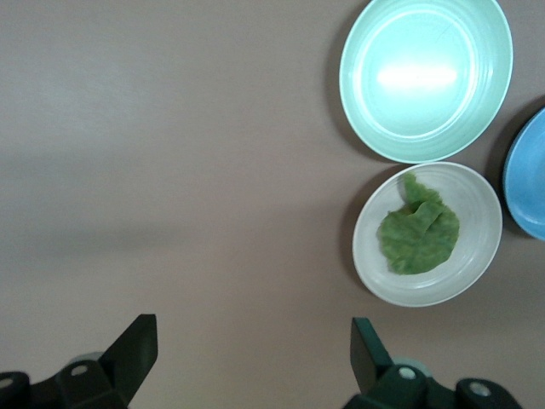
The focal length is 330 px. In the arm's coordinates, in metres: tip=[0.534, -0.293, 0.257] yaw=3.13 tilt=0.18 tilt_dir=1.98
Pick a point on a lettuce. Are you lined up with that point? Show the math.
Lettuce: pixel (416, 238)
Where the gripper would land: (251, 206)
Error right in the image ≈ 0.216 m
Error up in the image ≈ -0.048 m
Image right, in the arm's axes = (cos(yaw), sin(yaw)) = (cos(3.13), sin(3.13)) = (-1.000, 0.012)
Image up, in the arm's axes = (-sin(yaw), cos(yaw)) = (-0.012, -1.000)
Move = error right · image right + error up · image up = 0.216 · (-1.000, 0.012) + (-0.048) · (-0.012, -1.000) = (-0.215, 0.051) m
Target = tip + move = (0.534, -0.293) + (-0.215, 0.051) = (0.319, -0.242) m
Length of the move = √((-0.215)² + 0.051²) = 0.221 m
Lined up (within 0.02 m)? 0.221 ≥ 0.02, so no
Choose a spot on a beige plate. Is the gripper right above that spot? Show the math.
Beige plate: pixel (481, 256)
Where the gripper would land: (251, 206)
Error right in the image ≈ 0.310 m
Error up in the image ≈ -0.078 m
Image right, in the arm's axes = (cos(yaw), sin(yaw)) = (cos(3.13), sin(3.13)) = (-1.000, 0.012)
Image up, in the arm's axes = (-sin(yaw), cos(yaw)) = (-0.012, -1.000)
Move = error right · image right + error up · image up = 0.310 · (-1.000, 0.012) + (-0.078) · (-0.012, -1.000) = (-0.309, 0.082) m
Target = tip + move = (0.534, -0.293) + (-0.309, 0.082) = (0.225, -0.211) m
Length of the move = √((-0.309)² + 0.082²) = 0.320 m
Lined up (within 0.02 m)? 0.320 ≥ 0.02, so no
